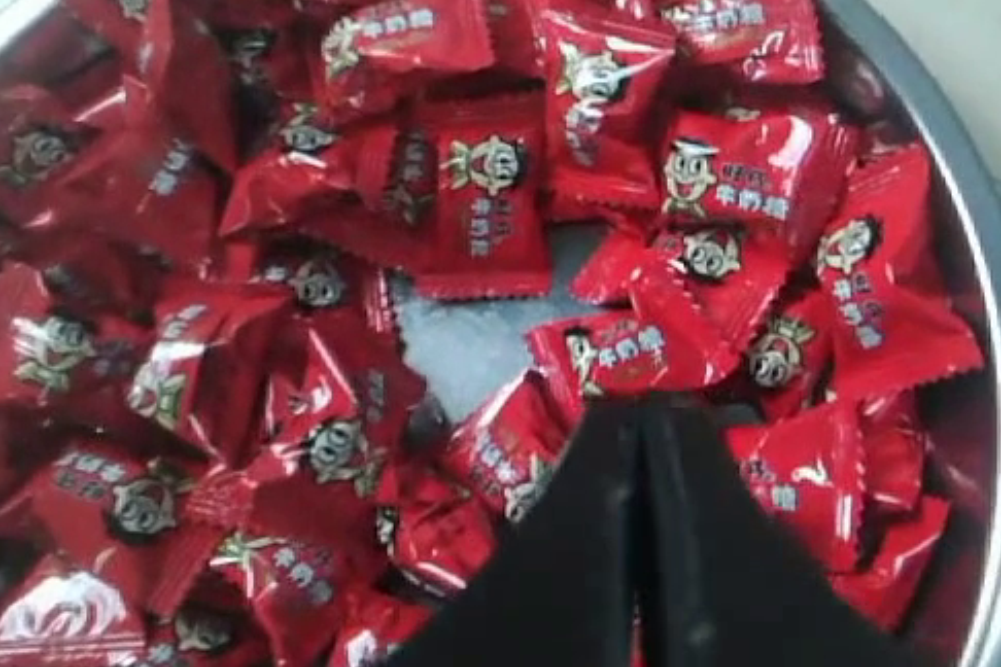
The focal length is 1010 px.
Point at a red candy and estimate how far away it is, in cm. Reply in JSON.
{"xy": [804, 470], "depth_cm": 18.5}
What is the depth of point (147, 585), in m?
0.185
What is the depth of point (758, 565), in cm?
8.1
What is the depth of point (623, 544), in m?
0.084
